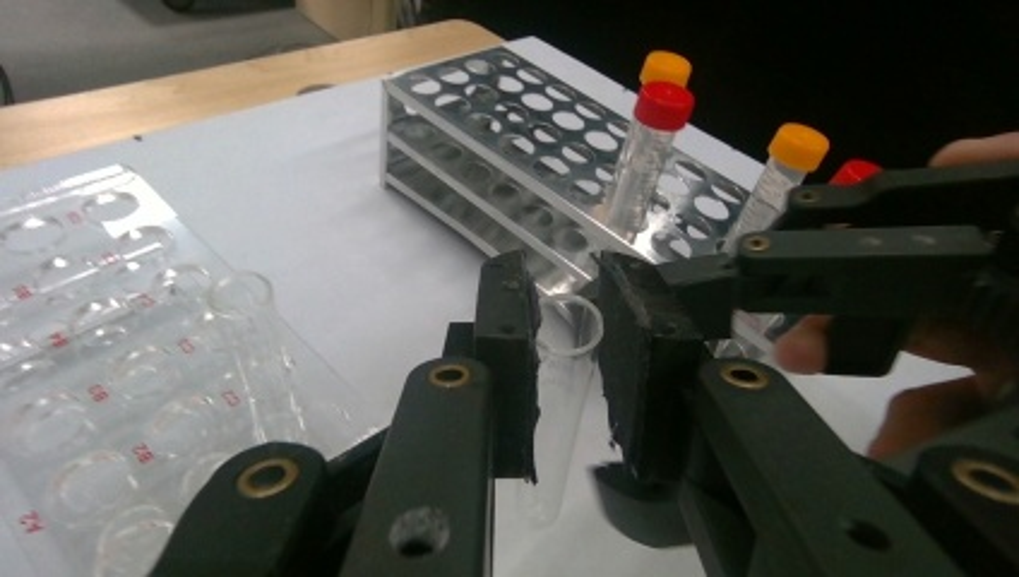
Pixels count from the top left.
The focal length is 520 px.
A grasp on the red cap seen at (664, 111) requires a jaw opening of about 21 millimetres.
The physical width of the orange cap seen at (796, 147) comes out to 21 millimetres.
